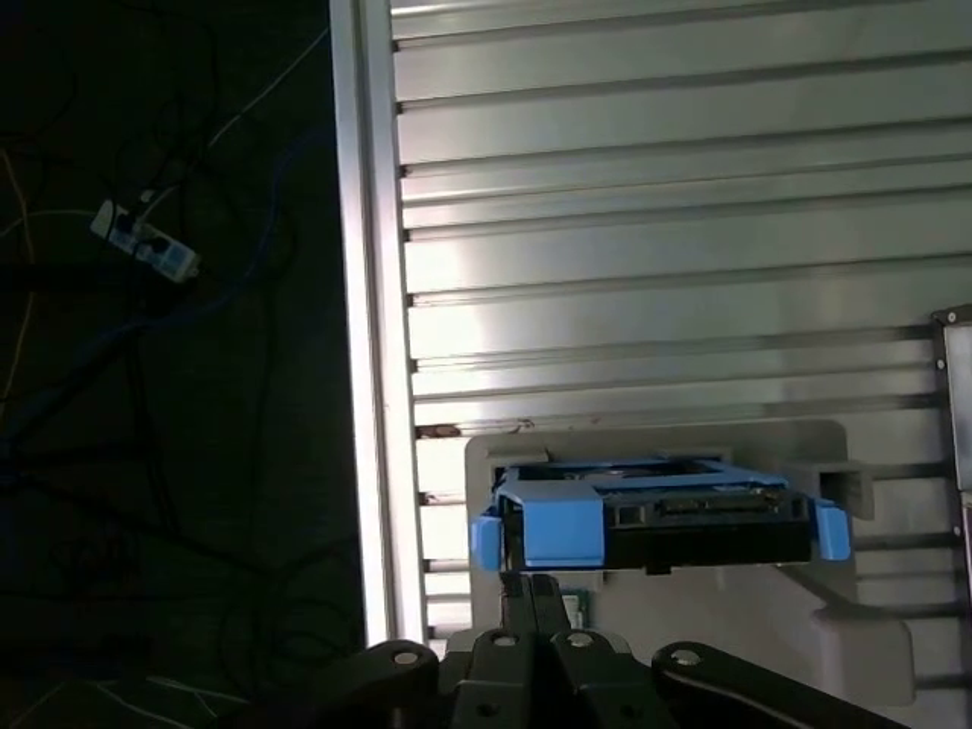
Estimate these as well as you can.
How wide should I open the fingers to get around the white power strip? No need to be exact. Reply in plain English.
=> The span of the white power strip from edge to edge is 74 mm.
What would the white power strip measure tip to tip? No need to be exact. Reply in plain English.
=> The object referred to as the white power strip is roughly 244 mm long.
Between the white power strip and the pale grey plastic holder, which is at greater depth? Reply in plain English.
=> Of the pair the white power strip and the pale grey plastic holder, the one farther out is the white power strip.
